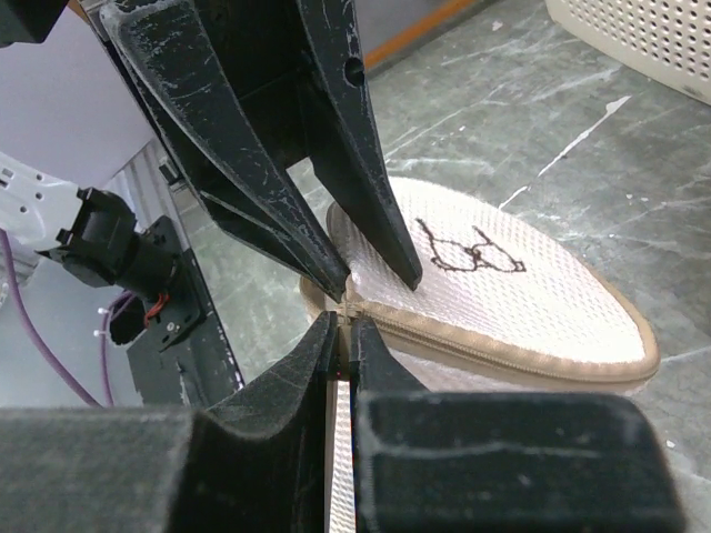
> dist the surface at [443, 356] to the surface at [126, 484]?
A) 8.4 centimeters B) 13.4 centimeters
B
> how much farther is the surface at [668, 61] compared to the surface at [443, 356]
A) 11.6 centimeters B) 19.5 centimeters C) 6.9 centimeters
B
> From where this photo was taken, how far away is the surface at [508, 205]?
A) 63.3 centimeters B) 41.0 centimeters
B
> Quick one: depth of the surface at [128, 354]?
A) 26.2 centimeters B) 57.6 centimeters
B
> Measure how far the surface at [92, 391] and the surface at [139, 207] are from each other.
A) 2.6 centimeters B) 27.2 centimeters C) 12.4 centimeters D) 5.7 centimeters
B
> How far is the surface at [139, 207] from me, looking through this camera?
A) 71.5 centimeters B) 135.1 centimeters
A
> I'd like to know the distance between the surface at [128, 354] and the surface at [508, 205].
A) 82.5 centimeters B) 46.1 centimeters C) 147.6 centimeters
B
